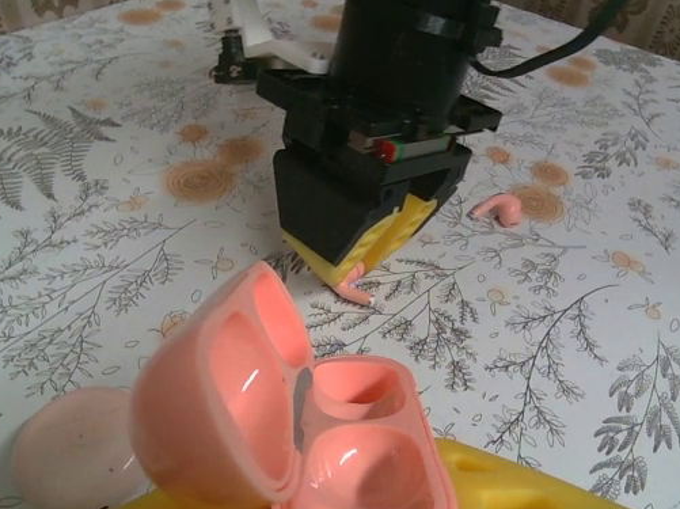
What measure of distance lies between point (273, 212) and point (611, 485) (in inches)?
8.84

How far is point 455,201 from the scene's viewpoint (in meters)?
0.35

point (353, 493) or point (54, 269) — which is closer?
point (353, 493)

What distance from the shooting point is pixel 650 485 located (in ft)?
0.71

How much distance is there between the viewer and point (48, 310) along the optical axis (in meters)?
0.26

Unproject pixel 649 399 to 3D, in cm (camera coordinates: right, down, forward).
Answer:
(14.9, 7.0, 24.7)

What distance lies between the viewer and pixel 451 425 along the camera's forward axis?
0.23m

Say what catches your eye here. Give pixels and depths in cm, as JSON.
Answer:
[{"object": "pale pink round disc", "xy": [73, 449], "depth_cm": 19.0}, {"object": "open pink charging case", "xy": [361, 482], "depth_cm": 6.9}]

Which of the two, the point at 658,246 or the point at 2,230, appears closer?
the point at 2,230

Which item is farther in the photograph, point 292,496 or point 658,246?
point 658,246

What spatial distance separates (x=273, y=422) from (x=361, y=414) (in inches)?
0.95

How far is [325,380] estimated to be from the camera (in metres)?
0.10

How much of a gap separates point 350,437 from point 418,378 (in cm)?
18.0

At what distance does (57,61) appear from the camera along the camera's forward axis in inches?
17.19

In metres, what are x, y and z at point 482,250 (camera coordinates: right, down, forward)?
(0.085, -0.002, 0.314)

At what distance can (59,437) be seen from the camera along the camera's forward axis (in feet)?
0.63

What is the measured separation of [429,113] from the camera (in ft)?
0.70

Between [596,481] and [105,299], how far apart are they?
24.2 cm
